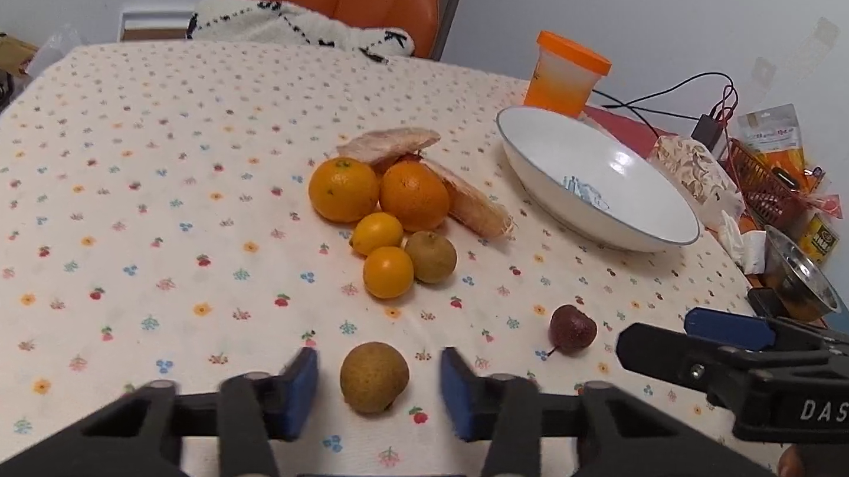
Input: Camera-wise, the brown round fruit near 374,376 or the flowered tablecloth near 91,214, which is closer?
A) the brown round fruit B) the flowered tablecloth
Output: A
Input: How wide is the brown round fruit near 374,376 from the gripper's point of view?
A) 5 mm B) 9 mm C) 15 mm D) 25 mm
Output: D
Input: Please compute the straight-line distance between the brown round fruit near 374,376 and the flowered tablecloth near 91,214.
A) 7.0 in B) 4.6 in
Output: A
